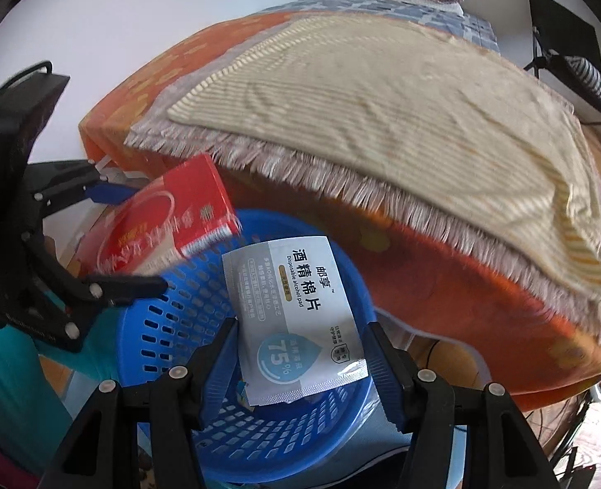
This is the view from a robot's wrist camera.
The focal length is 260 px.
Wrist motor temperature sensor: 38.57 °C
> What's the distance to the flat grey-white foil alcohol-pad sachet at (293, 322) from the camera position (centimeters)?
11.3 centimetres
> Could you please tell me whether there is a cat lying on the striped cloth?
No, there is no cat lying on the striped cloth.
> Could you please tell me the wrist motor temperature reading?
38.57 °C
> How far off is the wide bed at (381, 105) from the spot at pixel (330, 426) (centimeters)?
28.4 centimetres
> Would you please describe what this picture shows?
A gripper holds a grey-white packet over a blue plastic basket, with a second gripper and a red package at the left and a bed covered in orange and striped cloth behind.
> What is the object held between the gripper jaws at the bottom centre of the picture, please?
An alcohol pad sachet
